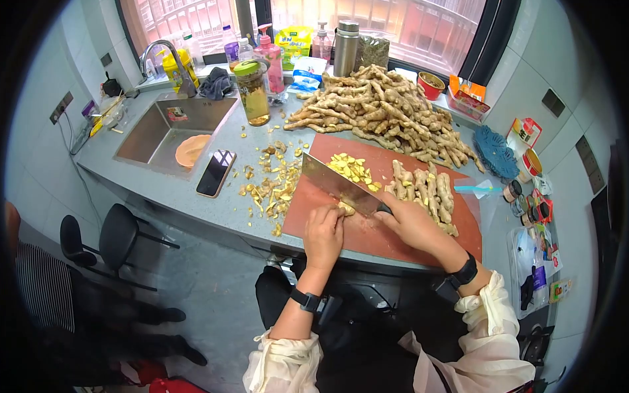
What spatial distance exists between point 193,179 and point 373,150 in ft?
1.686

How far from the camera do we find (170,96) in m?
0.727

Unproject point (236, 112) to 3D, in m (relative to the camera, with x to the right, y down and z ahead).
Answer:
(-0.276, -0.294, 0.635)

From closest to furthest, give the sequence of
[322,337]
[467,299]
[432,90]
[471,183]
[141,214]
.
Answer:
[467,299]
[322,337]
[471,183]
[432,90]
[141,214]

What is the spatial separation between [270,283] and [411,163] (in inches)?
22.97

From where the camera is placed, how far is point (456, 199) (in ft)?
1.558

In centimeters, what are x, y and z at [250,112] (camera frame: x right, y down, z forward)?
(-19.0, -24.9, 54.9)

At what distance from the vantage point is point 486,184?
499mm

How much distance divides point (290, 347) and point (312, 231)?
8.95 inches

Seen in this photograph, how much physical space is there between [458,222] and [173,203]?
791 millimetres

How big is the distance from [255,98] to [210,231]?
1.034 meters

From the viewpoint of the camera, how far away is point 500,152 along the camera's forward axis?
57.1cm

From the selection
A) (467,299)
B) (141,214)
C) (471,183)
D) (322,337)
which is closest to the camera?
(467,299)

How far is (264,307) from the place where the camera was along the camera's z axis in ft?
1.912

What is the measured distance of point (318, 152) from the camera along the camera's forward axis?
0.545 m

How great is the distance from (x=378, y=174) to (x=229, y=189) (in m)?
0.386

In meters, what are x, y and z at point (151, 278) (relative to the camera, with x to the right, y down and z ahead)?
(-1.243, 0.633, 1.084)

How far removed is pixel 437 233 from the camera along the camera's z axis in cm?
28.3

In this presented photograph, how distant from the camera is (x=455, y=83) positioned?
1.957 feet

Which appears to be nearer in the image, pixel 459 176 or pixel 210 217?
pixel 210 217

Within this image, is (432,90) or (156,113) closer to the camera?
(432,90)

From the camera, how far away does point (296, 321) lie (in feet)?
1.080

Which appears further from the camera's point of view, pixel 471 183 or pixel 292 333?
pixel 471 183
